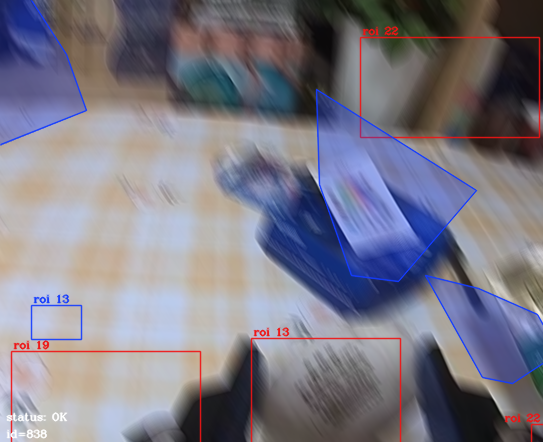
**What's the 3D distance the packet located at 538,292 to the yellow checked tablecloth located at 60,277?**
364 mm.

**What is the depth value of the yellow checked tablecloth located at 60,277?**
330 mm.

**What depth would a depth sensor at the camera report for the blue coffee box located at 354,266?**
335 mm.

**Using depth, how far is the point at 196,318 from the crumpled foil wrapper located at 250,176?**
197 mm.

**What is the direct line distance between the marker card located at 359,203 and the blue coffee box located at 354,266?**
99 mm.

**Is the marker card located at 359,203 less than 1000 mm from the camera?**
Yes.

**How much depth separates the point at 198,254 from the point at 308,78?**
475 mm.

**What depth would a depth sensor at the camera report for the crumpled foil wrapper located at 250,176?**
472 mm.

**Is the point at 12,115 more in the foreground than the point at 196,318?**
No.

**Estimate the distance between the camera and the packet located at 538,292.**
237 mm.

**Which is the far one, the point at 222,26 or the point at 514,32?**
The point at 514,32.

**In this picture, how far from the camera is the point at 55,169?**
450 mm.

